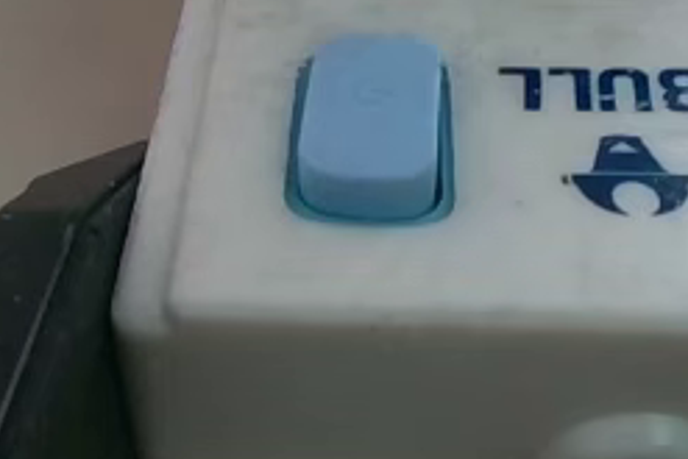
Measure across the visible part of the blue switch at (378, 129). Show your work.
Physical size ≈ 1.1 cm
Opposite edges: (296, 129), (444, 129)
Apparent size = 444 - 296 = 148 px
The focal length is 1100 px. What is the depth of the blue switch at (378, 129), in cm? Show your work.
Distance = focal length · physical size / apparent size = 1100 · 1.1 / 148 = 8.2 cm
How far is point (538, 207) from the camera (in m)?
0.084
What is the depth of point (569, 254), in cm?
8.1
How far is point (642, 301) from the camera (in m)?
0.077
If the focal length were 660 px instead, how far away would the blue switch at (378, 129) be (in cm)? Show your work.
Distance = focal length · physical size / apparent size = 660 · 1.1 / 148 = 4.9 cm
